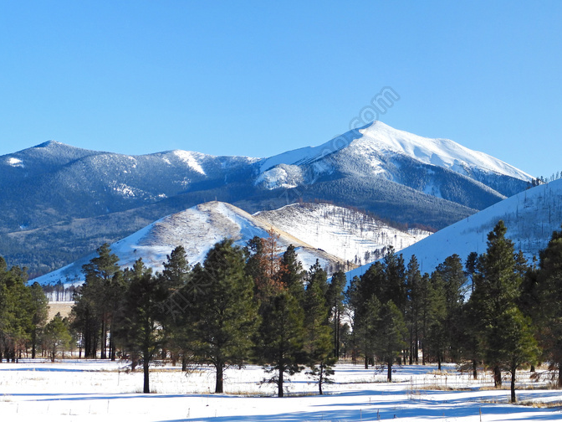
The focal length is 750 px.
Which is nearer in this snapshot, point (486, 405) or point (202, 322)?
point (486, 405)

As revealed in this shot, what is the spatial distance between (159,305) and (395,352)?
2796 centimetres

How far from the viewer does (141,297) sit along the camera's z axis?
5116 centimetres

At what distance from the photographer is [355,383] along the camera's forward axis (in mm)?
56838

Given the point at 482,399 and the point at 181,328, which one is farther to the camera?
the point at 181,328

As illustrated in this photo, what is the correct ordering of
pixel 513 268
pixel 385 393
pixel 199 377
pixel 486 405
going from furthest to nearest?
1. pixel 199 377
2. pixel 513 268
3. pixel 385 393
4. pixel 486 405

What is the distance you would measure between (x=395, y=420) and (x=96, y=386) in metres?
26.2

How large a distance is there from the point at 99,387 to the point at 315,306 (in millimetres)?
24469

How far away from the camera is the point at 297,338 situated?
45.6 meters

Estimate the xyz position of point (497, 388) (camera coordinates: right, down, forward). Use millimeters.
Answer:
(14354, 11744, 48601)

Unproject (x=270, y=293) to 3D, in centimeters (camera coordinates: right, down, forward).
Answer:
(-91, 826, 7596)

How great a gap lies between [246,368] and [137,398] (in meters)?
42.4

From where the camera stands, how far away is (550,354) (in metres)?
42.1

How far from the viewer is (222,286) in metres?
47.7

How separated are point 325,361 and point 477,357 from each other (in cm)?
1006

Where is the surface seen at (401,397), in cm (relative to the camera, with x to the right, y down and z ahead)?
(668, 1024, 4085)

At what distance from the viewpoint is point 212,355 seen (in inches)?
1850

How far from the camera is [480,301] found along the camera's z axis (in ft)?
153

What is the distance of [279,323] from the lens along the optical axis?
46.5 metres

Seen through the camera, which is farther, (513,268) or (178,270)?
(178,270)

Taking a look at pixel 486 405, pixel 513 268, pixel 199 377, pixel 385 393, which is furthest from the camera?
pixel 199 377

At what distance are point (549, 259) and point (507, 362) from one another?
8.78 meters

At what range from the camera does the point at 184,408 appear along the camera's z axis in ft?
114
